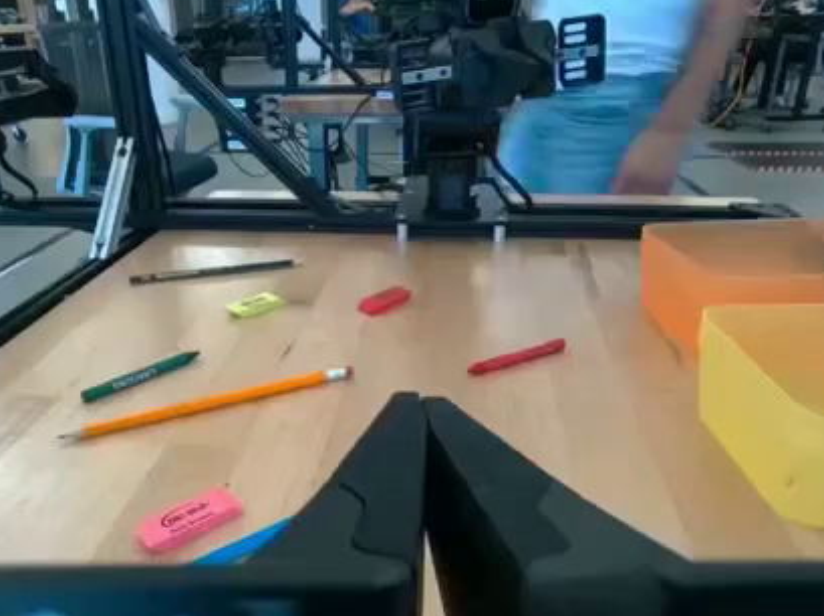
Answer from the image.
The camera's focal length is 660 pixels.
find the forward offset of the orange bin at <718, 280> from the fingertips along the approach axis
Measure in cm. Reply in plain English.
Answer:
Estimated 33.1 centimeters.
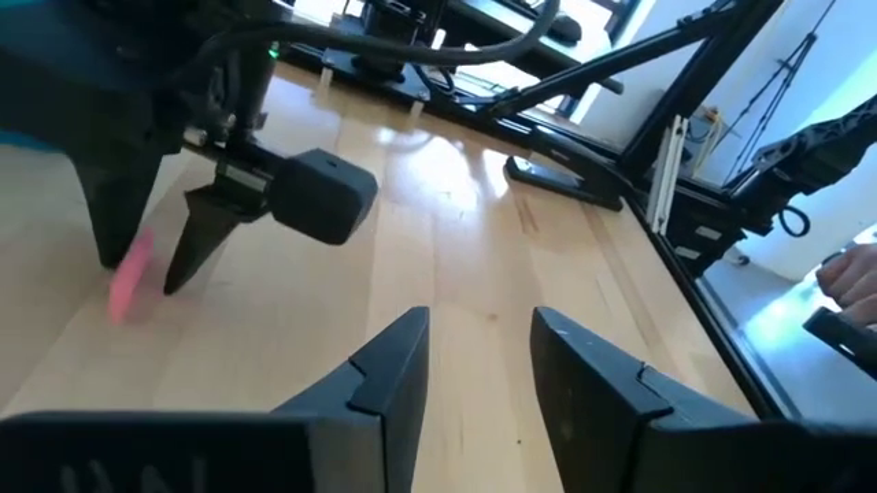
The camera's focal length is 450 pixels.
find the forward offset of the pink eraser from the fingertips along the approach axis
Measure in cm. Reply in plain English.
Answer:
Estimated 11.6 centimeters.
